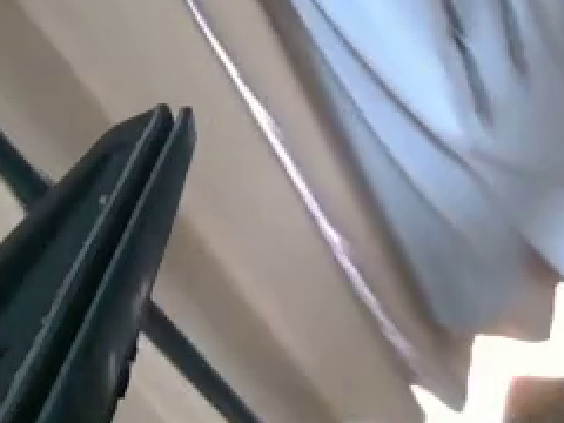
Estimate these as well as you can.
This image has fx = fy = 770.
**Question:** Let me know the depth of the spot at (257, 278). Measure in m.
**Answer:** 0.862

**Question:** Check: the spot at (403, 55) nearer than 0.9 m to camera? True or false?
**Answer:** True

